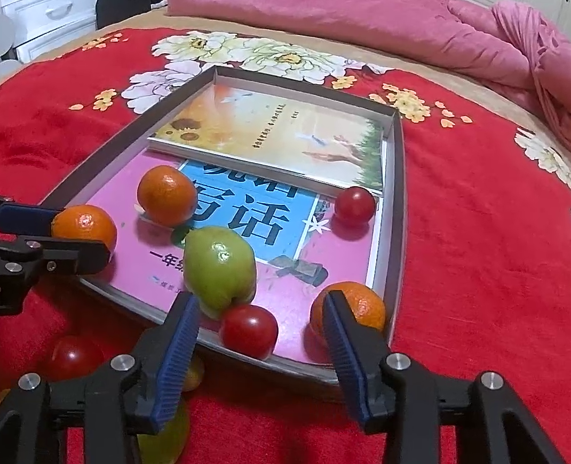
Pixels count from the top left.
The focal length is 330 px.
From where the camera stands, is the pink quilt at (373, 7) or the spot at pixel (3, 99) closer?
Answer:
The spot at pixel (3, 99)
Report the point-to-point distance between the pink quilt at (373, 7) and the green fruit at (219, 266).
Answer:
28.0 inches
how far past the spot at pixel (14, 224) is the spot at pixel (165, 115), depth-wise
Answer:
5.8 inches
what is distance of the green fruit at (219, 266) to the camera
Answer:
6.2 inches
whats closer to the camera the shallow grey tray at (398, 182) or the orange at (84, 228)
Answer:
The orange
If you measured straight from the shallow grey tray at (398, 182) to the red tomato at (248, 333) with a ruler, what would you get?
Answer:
6.7 inches
